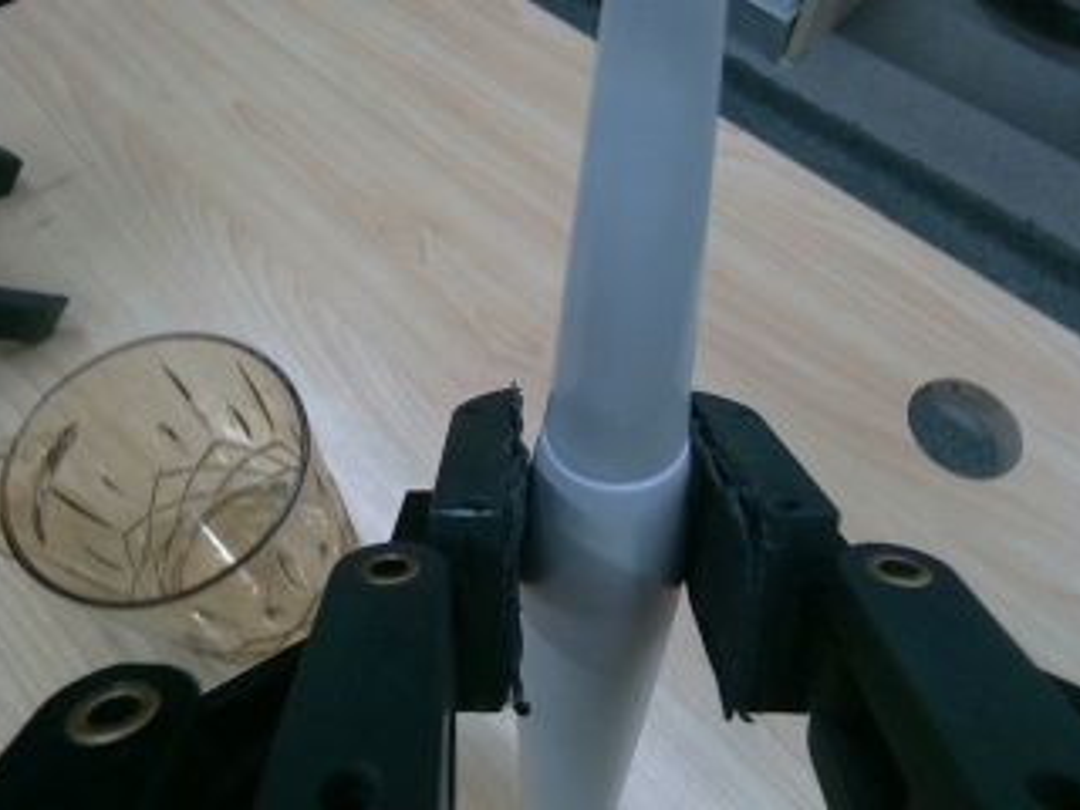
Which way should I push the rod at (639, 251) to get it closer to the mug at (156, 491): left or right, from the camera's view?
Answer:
left
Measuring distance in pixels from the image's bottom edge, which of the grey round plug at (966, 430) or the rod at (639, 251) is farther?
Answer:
the rod
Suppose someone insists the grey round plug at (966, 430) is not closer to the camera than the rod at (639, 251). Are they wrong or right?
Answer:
right
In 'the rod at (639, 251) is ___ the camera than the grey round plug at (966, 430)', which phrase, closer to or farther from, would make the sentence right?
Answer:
closer to
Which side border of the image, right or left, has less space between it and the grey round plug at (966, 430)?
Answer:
right
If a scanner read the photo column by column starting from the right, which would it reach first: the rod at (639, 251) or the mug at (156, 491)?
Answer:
the rod
